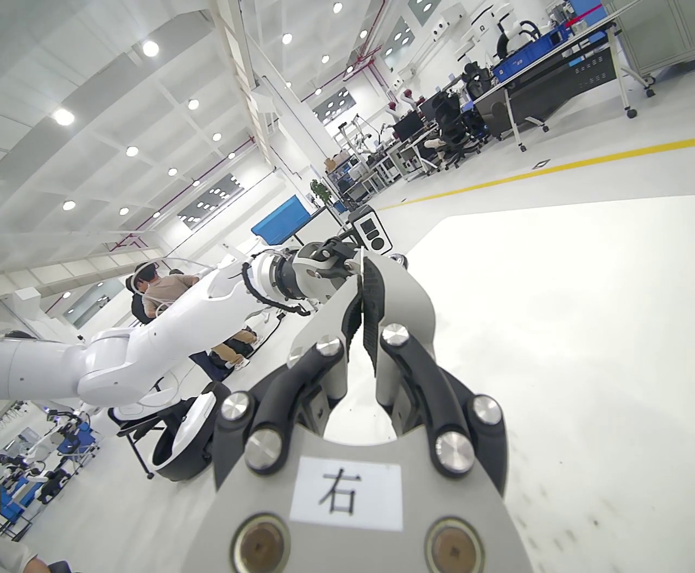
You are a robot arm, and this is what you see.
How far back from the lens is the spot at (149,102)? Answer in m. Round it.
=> 3.71 meters.
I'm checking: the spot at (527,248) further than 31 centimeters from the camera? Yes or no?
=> Yes.
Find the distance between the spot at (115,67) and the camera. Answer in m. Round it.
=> 2.78 meters.
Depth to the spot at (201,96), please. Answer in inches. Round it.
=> 175 inches.
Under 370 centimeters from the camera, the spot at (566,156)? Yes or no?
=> Yes.
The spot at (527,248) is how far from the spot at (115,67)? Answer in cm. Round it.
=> 472 centimeters.
